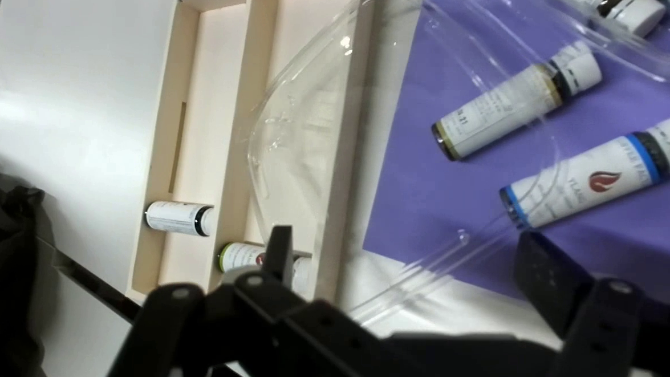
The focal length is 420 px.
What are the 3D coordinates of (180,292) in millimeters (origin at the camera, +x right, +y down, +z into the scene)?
(-39, 27, 106)

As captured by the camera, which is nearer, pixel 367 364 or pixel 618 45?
pixel 367 364

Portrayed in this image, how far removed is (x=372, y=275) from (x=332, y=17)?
0.179 meters

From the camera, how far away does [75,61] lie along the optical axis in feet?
1.563

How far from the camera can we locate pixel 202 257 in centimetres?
32.6

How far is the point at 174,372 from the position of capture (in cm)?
8.2

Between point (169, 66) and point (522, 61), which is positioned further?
point (169, 66)

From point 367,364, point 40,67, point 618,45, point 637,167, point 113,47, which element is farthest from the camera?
point 40,67

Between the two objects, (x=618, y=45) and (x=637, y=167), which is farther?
(x=618, y=45)

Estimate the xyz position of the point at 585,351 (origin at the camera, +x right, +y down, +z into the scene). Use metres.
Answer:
(0.050, 0.033, 0.084)

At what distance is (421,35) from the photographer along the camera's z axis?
0.847 ft

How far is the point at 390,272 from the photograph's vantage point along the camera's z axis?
9.76 inches

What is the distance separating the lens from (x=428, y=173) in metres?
0.244

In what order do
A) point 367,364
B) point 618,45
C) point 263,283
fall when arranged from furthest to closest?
point 618,45, point 263,283, point 367,364

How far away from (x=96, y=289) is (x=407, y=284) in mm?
319

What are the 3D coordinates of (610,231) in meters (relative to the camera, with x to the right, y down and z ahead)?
(0.128, 0.020, 0.196)

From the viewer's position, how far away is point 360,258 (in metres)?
0.259

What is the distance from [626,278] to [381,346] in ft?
0.535

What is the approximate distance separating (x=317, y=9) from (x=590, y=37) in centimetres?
17.5

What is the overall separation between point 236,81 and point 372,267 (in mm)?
164

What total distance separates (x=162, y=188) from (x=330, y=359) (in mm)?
307

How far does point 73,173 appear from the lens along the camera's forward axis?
44.7 cm

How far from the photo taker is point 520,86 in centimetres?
20.6
